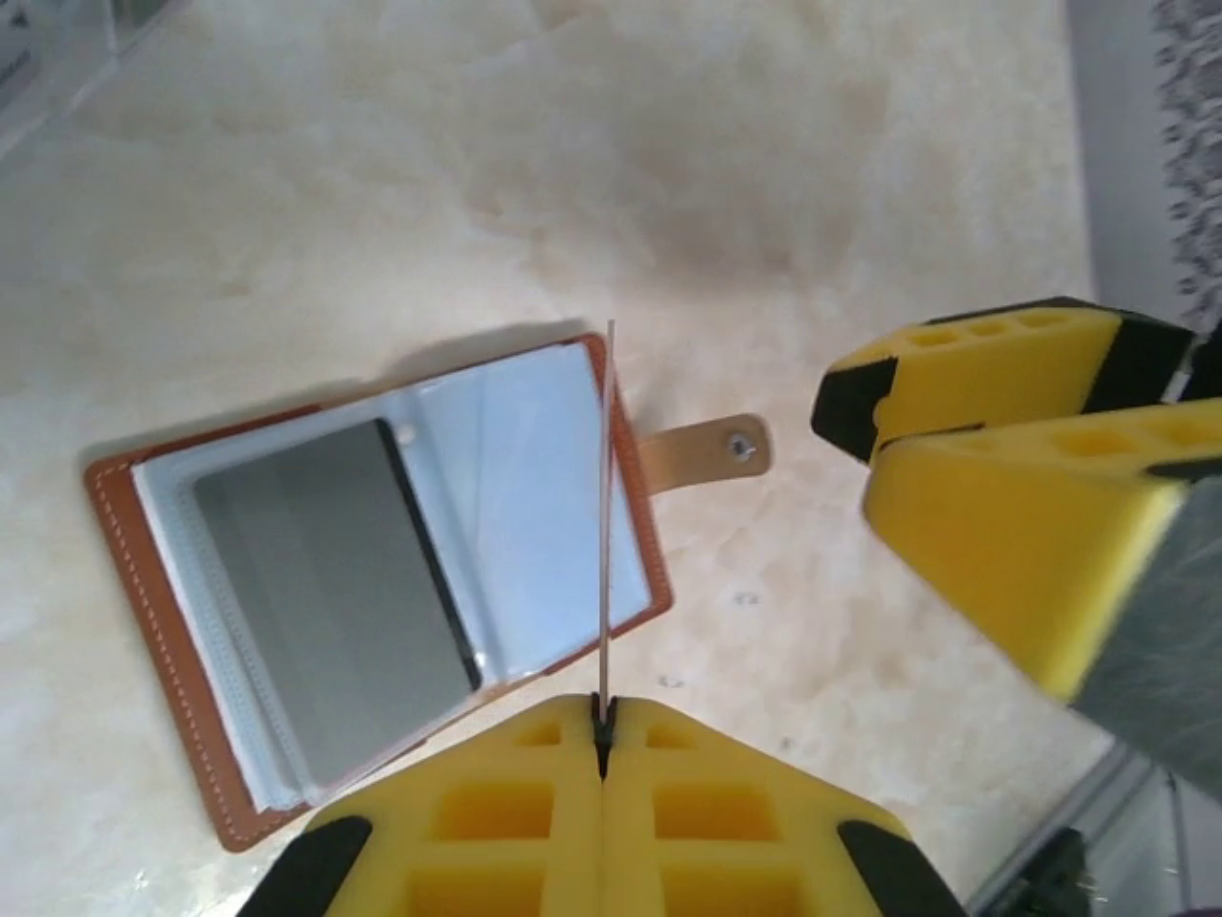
The z-distance from the camera to the grey card at pixel column 350, row 639 is 0.201 meters.
A grasp on the grey card at pixel column 350, row 639 requires a jaw opening of about 0.057 meters.
Measured along its longest side, the grey card at pixel column 350, row 639 is about 0.086 meters.
